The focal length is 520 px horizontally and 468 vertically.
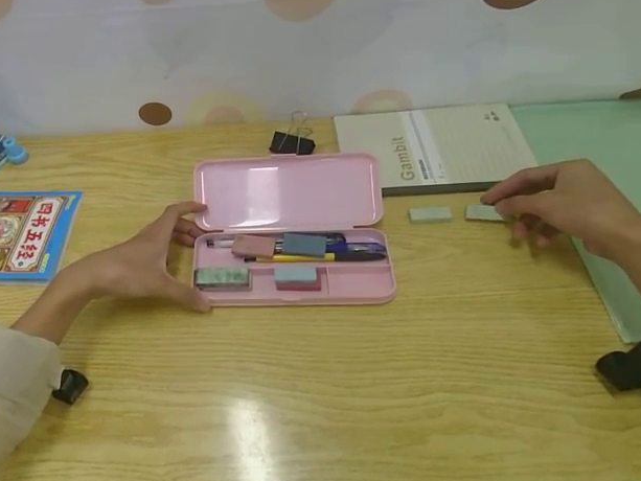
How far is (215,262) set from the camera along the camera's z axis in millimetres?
541

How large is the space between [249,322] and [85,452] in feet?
0.65

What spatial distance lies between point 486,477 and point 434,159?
0.36 meters

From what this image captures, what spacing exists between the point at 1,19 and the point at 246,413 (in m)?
0.52

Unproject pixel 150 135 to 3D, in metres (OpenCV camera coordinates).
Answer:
(-0.224, -0.156, 0.660)

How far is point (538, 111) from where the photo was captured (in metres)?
0.70

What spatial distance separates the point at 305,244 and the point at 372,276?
7.5 centimetres

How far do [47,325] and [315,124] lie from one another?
1.403 feet

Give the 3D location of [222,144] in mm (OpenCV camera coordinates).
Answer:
(-126, -140, 662)

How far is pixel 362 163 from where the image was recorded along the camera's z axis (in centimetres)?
57.7

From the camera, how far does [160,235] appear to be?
19.49 inches

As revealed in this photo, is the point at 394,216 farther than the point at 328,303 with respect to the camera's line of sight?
Yes

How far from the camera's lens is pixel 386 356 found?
1.658ft

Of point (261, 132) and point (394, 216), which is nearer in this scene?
point (394, 216)

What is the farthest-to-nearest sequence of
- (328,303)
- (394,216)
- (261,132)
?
(261,132) > (394,216) > (328,303)

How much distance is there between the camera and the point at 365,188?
1.869 feet

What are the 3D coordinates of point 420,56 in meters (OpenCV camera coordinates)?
(0.111, -0.234, 0.624)

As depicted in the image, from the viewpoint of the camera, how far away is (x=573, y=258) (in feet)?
1.89

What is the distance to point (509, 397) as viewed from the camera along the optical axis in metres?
0.49

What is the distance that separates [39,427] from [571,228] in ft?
1.69

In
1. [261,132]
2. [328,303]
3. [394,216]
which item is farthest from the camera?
[261,132]

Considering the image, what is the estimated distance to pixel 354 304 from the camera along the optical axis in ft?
1.74

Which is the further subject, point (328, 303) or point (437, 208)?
point (437, 208)
